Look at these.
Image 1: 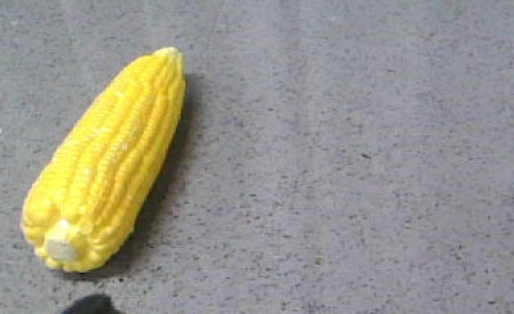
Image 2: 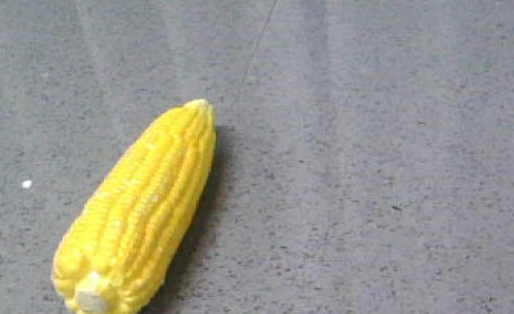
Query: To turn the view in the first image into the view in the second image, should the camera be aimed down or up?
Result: Up
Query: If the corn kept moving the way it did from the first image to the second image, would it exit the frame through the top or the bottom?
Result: The bottom
